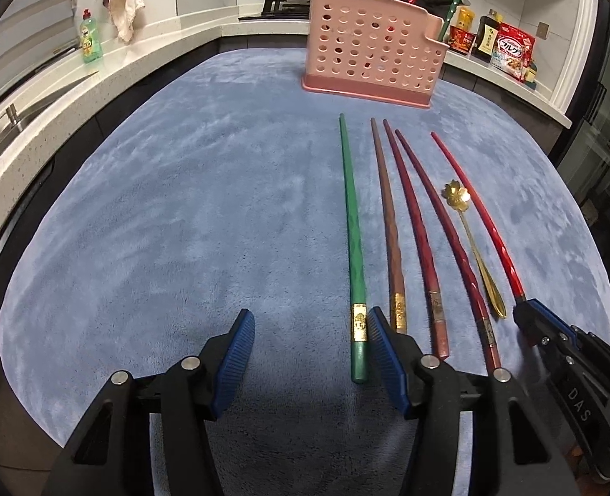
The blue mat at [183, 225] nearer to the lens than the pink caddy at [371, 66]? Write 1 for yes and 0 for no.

1

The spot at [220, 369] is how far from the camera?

7.5 cm.

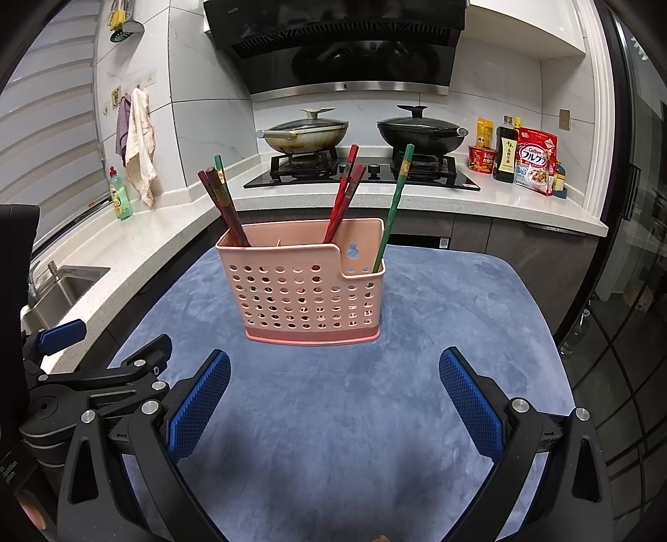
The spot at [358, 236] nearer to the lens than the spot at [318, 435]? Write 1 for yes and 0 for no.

0

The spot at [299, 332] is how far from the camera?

32.3 cm.

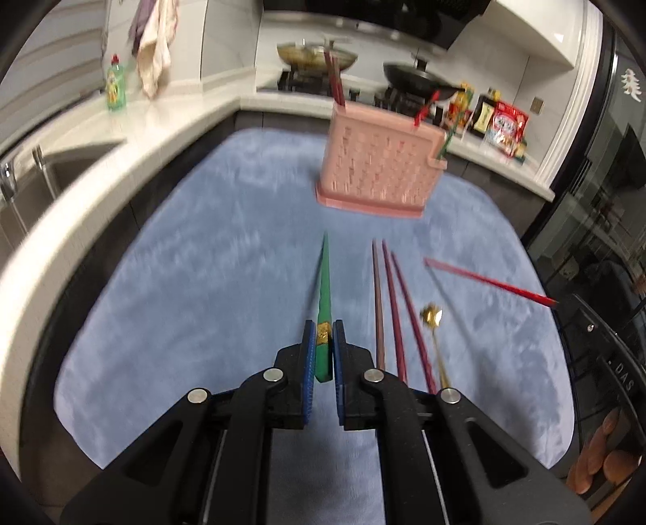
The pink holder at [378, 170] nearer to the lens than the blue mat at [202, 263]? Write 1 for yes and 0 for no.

0

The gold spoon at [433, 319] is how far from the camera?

25.4 cm.

